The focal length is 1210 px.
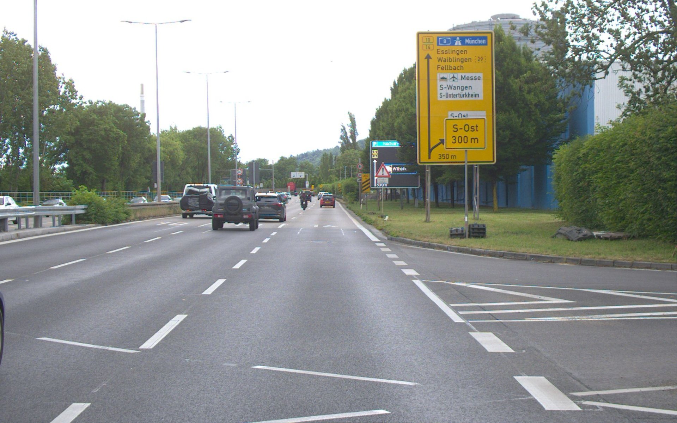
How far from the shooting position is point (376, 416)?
28.0 feet

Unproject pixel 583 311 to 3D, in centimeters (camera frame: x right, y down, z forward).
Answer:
(319, 134, 1563)

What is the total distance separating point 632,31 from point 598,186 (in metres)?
5.00

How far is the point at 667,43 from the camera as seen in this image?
4606cm

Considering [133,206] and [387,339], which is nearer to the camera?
[387,339]

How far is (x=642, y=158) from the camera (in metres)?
31.5

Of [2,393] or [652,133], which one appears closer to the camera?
[2,393]

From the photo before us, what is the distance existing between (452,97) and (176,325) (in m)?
37.7

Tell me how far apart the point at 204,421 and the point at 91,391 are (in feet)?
4.66

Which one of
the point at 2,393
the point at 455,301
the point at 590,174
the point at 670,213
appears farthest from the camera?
the point at 590,174

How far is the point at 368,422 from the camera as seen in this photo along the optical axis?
26.9 feet

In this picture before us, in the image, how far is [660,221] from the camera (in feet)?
99.0

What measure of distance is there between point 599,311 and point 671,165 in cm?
1401

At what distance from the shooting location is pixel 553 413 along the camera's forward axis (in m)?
8.61

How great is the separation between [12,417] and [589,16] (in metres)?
34.7

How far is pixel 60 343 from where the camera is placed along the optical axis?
39.3ft

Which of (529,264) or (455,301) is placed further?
(529,264)

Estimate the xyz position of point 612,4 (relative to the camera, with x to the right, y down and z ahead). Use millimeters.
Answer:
(10030, -7305, 43889)

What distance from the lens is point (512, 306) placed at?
53.6 ft

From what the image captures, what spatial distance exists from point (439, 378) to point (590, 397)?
1.38 m

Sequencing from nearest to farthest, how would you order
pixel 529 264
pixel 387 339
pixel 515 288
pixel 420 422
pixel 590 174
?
pixel 420 422, pixel 387 339, pixel 515 288, pixel 529 264, pixel 590 174

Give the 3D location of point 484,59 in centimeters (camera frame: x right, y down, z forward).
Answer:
(616, -612, 5022)

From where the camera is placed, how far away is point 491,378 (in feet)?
33.1
